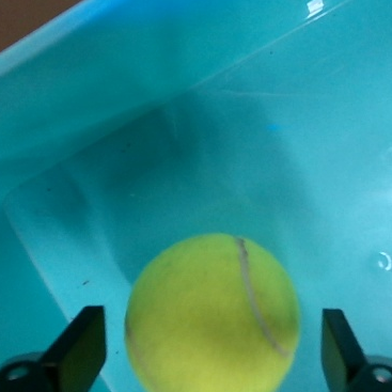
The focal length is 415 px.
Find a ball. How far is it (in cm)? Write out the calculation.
Pixel: (212, 324)
Endpoints: (132, 368), (294, 286)
Apparent span = √((294 − 132)² + (368 − 286)²) = 182 px
True span ≈ 6.5 cm
Distance from the camera = focal length × true span ÷ apparent span = 415 × 6.5 ÷ 182 = 14.8 cm
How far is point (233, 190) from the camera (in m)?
0.193
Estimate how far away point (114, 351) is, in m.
0.211
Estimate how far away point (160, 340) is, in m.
0.137
